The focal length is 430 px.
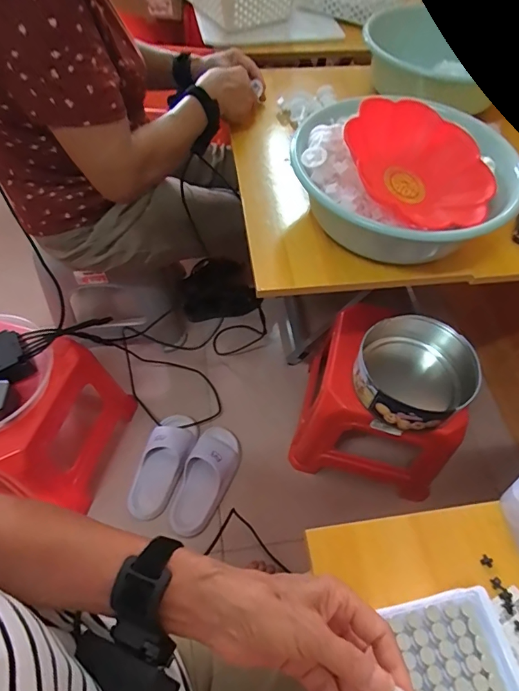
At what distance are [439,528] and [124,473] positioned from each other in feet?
2.47

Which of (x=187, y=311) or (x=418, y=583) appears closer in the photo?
(x=418, y=583)

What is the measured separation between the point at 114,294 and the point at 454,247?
2.965 ft

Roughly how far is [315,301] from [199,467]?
49.3 centimetres

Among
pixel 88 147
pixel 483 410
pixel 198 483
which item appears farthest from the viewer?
pixel 483 410

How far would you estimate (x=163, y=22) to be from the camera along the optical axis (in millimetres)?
1781

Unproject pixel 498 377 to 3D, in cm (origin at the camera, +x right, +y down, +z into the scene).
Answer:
(56.2, 7.5, 100.5)

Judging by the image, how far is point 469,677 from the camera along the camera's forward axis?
12.17 inches

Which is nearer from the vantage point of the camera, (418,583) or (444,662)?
(444,662)

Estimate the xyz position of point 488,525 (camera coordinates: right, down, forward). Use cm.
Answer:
(21.6, 17.0, 40.3)

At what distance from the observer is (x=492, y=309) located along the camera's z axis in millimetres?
1001

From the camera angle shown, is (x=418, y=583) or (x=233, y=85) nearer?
(x=418, y=583)

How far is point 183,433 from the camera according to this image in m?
0.94

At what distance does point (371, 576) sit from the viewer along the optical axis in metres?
0.37

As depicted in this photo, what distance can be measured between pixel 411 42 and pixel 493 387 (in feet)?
2.52

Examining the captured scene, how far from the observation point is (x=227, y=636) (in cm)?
26.3

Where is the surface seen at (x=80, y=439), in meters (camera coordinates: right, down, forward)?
(-0.344, 0.181, 0.818)

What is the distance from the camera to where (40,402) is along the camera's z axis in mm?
687

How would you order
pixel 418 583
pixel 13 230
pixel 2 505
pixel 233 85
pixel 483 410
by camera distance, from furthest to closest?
1. pixel 13 230
2. pixel 483 410
3. pixel 233 85
4. pixel 418 583
5. pixel 2 505

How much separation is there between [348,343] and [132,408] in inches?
20.70

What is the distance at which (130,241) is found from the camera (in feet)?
2.59

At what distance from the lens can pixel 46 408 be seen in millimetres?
693

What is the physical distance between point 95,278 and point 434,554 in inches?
30.61
